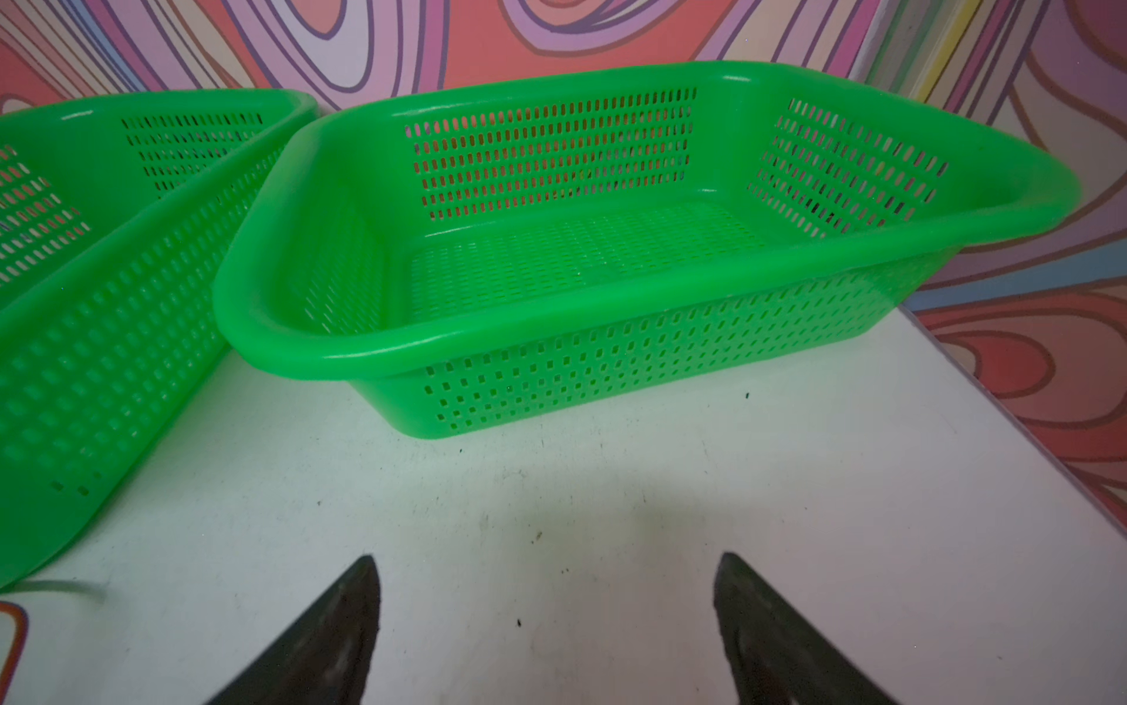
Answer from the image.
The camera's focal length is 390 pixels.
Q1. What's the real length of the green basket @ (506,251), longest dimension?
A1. That's around 0.358 meters.

